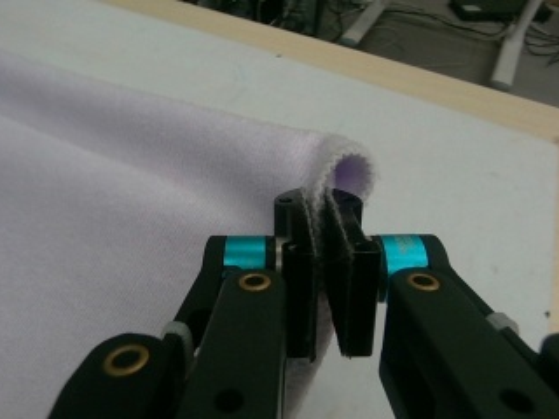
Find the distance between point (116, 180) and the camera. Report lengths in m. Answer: Along the camera's viewing axis, point (116, 180) is 0.195 m out.
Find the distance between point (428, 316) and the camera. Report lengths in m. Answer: Along the camera's viewing axis, point (428, 316) is 0.062 m out.
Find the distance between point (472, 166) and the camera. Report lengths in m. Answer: Along the camera's viewing axis, point (472, 166) is 0.218 m out.
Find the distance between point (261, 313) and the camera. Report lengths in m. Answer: Along the camera's viewing axis, point (261, 313) is 0.062 m out.
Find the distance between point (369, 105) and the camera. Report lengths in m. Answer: Along the camera's viewing axis, point (369, 105) is 0.250 m out.
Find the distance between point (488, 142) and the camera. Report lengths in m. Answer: Along the camera's viewing axis, point (488, 142) is 0.232 m out.
